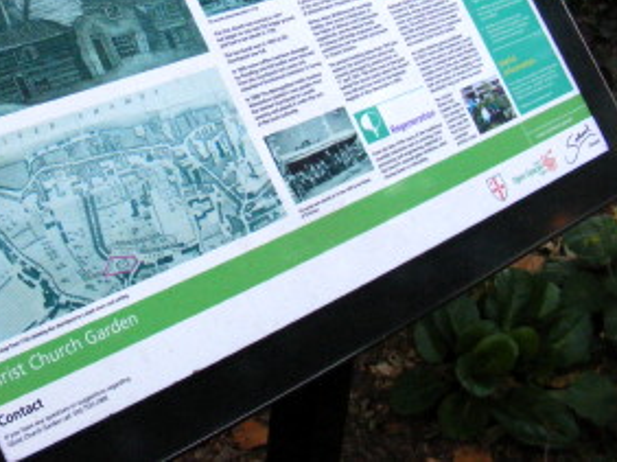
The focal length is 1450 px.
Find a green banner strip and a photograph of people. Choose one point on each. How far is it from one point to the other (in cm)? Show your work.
Green banner strip: at (257, 263), depth ≈ 148.6 cm
Photograph of people: at (320, 154), depth ≈ 157.6 cm
Offset across the image ≈ 13.2 cm
Depth offset = 157.6 − 148.6 = 9.0 cm
Distance = √(offset across the image² + depth offset²) = √(13.2² + 9.0²) = 16.0 cm
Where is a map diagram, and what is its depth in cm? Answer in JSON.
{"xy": [84, 204], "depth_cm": 140.7}
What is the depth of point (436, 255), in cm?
162.9
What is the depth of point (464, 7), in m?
1.802
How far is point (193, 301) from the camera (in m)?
1.437
